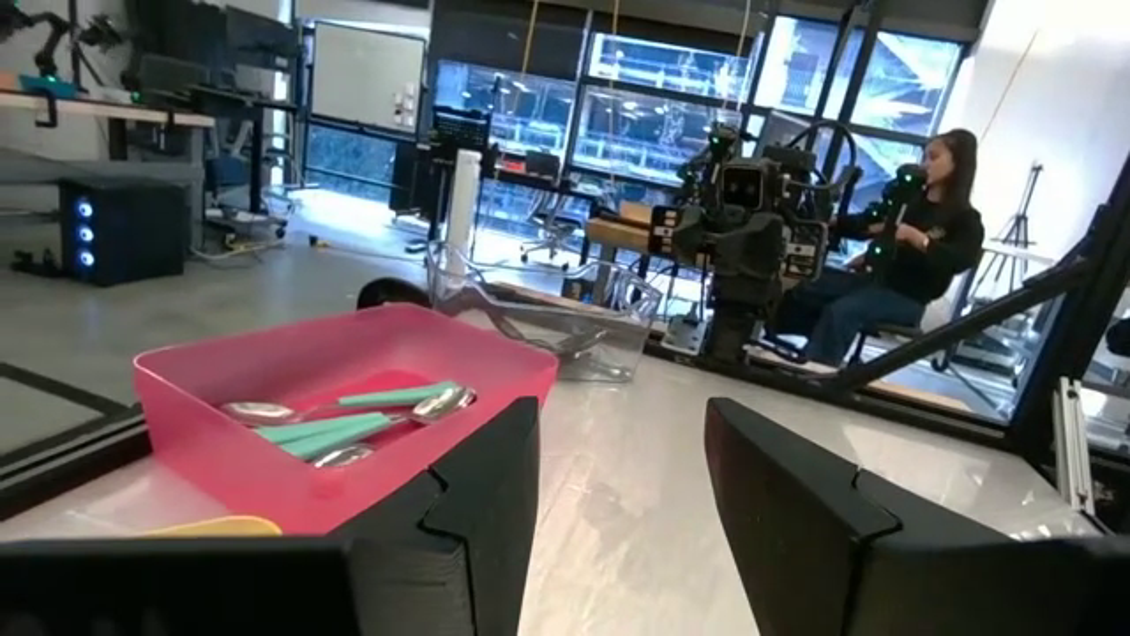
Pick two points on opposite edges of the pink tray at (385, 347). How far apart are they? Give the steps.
Physical span ≈ 28.1 cm
Edges: (156, 457), (551, 382)
Span in the image = sqrt((551 - 156)^2 + (457 - 382)^2) = 402 px
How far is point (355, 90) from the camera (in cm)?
423.3
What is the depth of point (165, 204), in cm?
281.0
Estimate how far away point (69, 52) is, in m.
2.654
